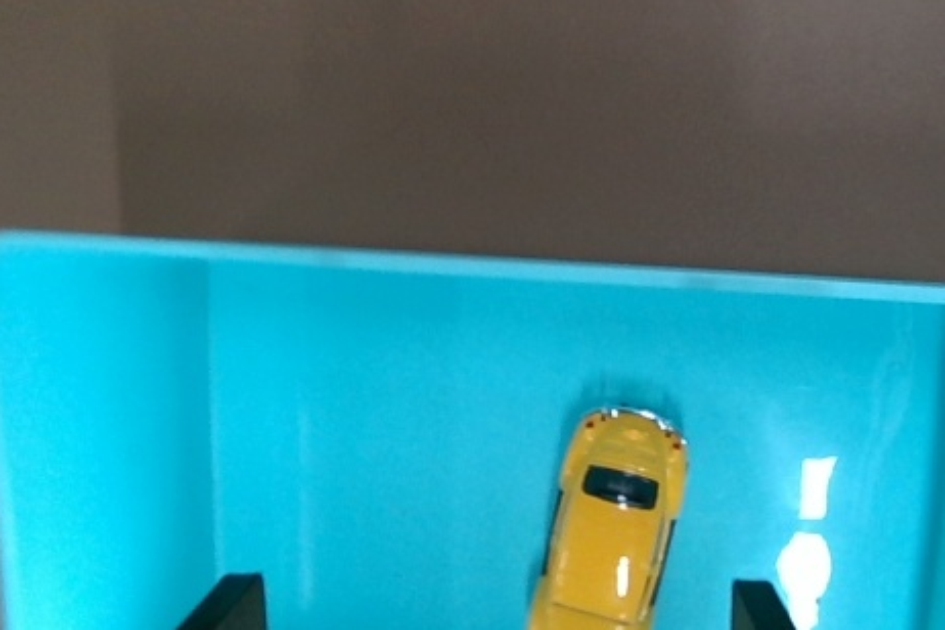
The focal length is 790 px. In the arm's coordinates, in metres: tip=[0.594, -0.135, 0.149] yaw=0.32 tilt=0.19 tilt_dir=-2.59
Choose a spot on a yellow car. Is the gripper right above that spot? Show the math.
Yellow car: pixel (626, 459)
Spot straight below the gripper: (593, 409)
Offset right in the image ≈ 0.014 m
Offset up in the image ≈ -0.014 m
Image right, in the arm's axes = (cos(yaw), sin(yaw)) = (cos(0.32), sin(0.32)) = (0.949, 0.315)
Image up, in the arm's axes = (-sin(yaw), cos(yaw)) = (-0.315, 0.949)
Move = offset right × image right + offset up × image up = 0.014 × (0.949, 0.315) + (-0.014) × (-0.315, 0.949) = (0.018, -0.009) m
Target = tip + move = (0.594, -0.135) + (0.018, -0.009) = (0.612, -0.144) m
Distance to move = √(0.018² + (-0.009)²) = 0.02012 m
Lined up (within 0.02 m)? 0.02012 ≥ 0.02, so no
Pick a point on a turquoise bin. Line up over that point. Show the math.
Turquoise bin: pixel (332, 420)
Spot straight below the gripper: (593, 409)
Offset right in the image ≈ -0.112 m
Offset up in the image ≈ -0.013 m
Image right, in the arm's axes = (cos(yaw), sin(yaw)) = (cos(0.32), sin(0.32)) = (0.949, 0.315)
Image up, in the arm's axes = (-sin(yaw), cos(yaw)) = (-0.315, 0.949)
Move = offset right × image right + offset up × image up = -0.112 × (0.949, 0.315) + (-0.013) × (-0.315, 0.949) = (-0.102, -0.048) m
Target = tip + move = (0.594, -0.135) + (-0.102, -0.048) = (0.492, -0.183) m
Distance to move = √((-0.102)² + (-0.048)²) = 0.113 m
Lined up before the move (within 0.02 m)? 0.113 ≥ 0.02, so no
